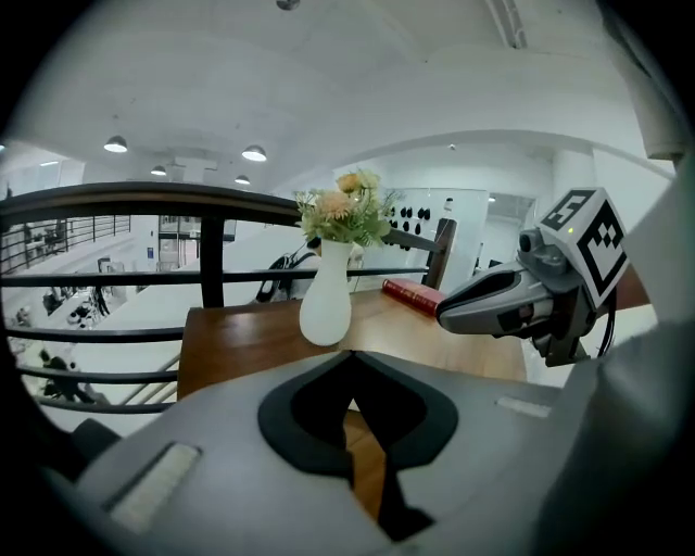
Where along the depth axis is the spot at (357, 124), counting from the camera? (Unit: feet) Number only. 6.6
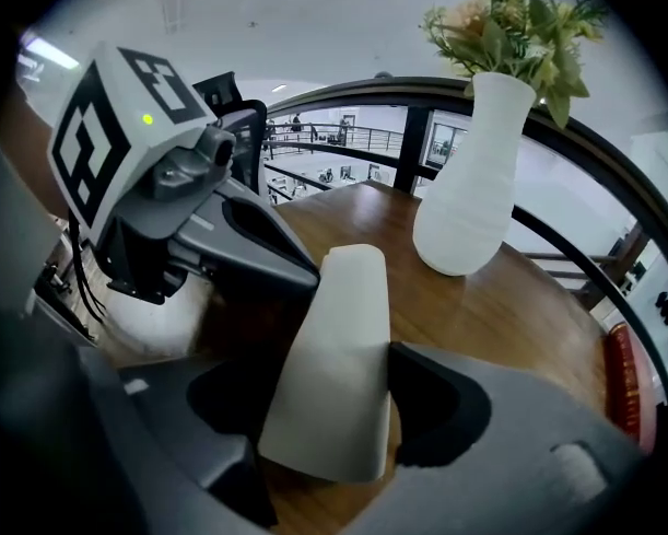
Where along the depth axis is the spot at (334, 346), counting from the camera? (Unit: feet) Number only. 0.3
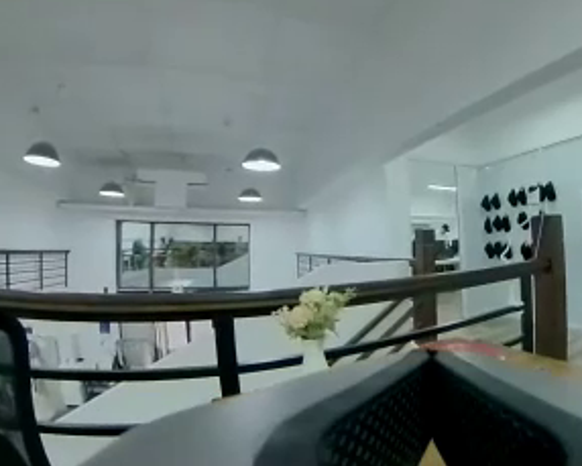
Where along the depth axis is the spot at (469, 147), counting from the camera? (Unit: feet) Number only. 13.3
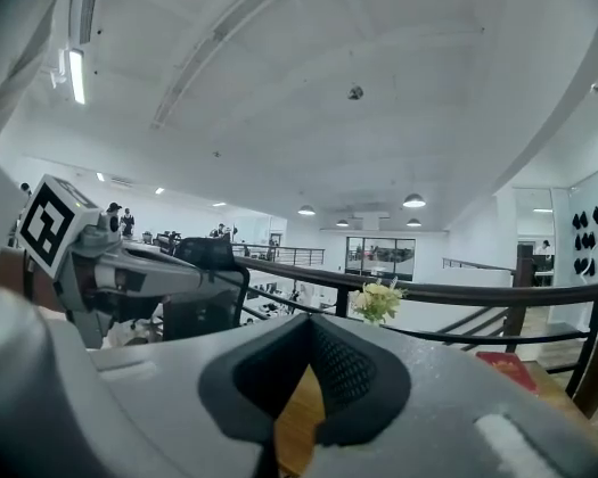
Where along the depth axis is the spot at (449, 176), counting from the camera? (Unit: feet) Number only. 10.9
